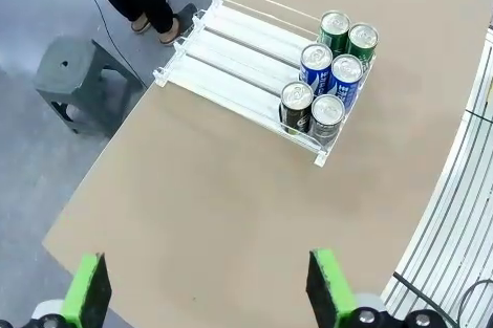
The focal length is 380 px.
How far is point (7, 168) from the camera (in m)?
1.830
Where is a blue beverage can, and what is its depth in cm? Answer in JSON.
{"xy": [316, 57], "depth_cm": 58.0}
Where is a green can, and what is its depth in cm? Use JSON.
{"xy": [335, 23], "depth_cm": 59.5}
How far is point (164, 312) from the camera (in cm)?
62.4
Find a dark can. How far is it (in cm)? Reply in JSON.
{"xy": [297, 95], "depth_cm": 58.3}
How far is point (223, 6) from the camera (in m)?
0.811
